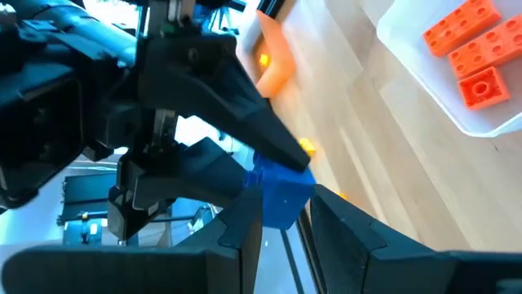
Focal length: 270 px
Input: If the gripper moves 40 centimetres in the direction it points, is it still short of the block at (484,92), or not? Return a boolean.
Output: False
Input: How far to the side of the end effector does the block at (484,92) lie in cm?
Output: 21.2 centimetres right.
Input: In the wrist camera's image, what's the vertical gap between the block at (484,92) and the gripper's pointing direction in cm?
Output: 2.0 centimetres up.
